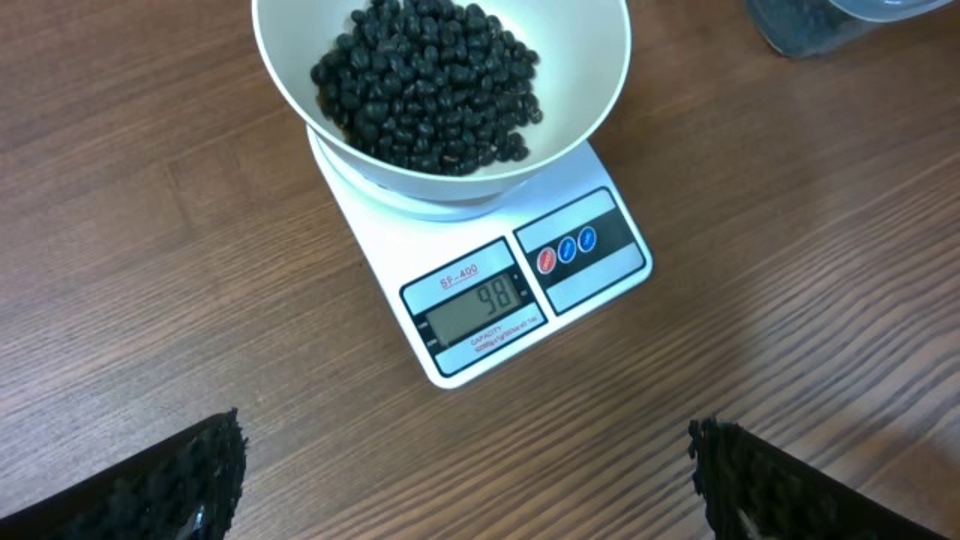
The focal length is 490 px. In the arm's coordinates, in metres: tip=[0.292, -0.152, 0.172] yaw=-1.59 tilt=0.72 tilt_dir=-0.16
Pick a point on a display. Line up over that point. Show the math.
Display: pixel (491, 299)
Where the gripper would land: (440, 414)
Gap right in the picture ≈ 0.027 m
Gap up in the picture ≈ 0.063 m
Picture right, in the arm's axes = (cos(yaw), sin(yaw)) = (cos(-1.59), sin(-1.59)) = (-0.019, -1.000)
Picture up, in the arm's axes = (-sin(yaw), cos(yaw)) = (1.000, -0.019)
Move = gap right · picture right + gap up · picture up = 0.027 · (-0.019, -1.000) + 0.063 · (1.000, -0.019) = (0.062, -0.028) m
Goal = tip + move = (0.292, -0.152) + (0.062, -0.028) = (0.354, -0.180) m
Length of the move = √(0.062² + (-0.028)²) = 0.068 m
Lined up before moving (within 0.02 m)? 0.068 ≥ 0.02, so no
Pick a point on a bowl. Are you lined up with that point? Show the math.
Bowl: pixel (575, 30)
Where the gripper would land: (440, 414)
Gap right in the picture ≈ 0.064 m
Gap up in the picture ≈ 0.201 m
Picture right, in the arm's axes = (cos(yaw), sin(yaw)) = (cos(-1.59), sin(-1.59)) = (-0.019, -1.000)
Picture up, in the arm's axes = (-sin(yaw), cos(yaw)) = (1.000, -0.019)
Move = gap right · picture right + gap up · picture up = 0.064 · (-0.019, -1.000) + 0.201 · (1.000, -0.019) = (0.200, -0.068) m
Goal = tip + move = (0.292, -0.152) + (0.200, -0.068) = (0.492, -0.220) m
Length of the move = √(0.200² + (-0.068)²) = 0.211 m
Lined up (within 0.02 m)? 0.211 ≥ 0.02, so no
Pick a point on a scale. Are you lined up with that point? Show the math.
Scale: pixel (498, 264)
Where the gripper would land: (440, 414)
Gap right in the picture ≈ 0.030 m
Gap up in the picture ≈ 0.083 m
Picture right, in the arm's axes = (cos(yaw), sin(yaw)) = (cos(-1.59), sin(-1.59)) = (-0.019, -1.000)
Picture up, in the arm's axes = (-sin(yaw), cos(yaw)) = (1.000, -0.019)
Move = gap right · picture right + gap up · picture up = 0.030 · (-0.019, -1.000) + 0.083 · (1.000, -0.019) = (0.082, -0.032) m
Goal = tip + move = (0.292, -0.152) + (0.082, -0.032) = (0.374, -0.184) m
Length of the move = √(0.082² + (-0.032)²) = 0.088 m
Lined up (within 0.02 m)? 0.088 ≥ 0.02, so no
